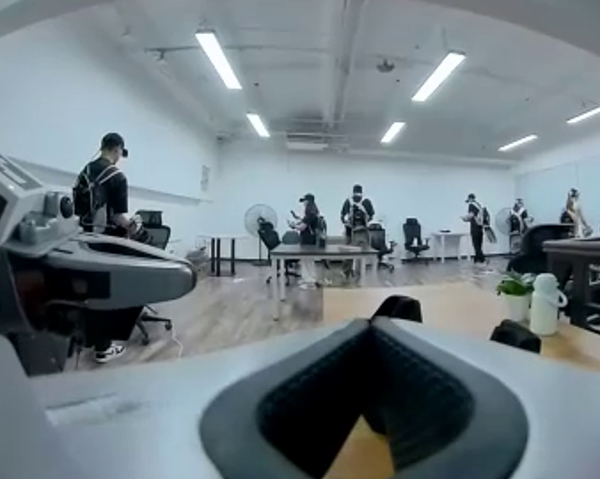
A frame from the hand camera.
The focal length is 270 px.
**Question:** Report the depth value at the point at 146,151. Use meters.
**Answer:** 3.960 m.

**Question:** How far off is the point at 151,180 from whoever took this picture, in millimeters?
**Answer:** 4213 mm.

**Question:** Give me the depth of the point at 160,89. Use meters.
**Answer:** 3.918 m.

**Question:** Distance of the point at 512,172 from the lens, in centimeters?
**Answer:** 511.9 cm.

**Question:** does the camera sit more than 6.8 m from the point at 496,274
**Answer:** Nope.

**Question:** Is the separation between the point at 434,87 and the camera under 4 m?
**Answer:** Yep.

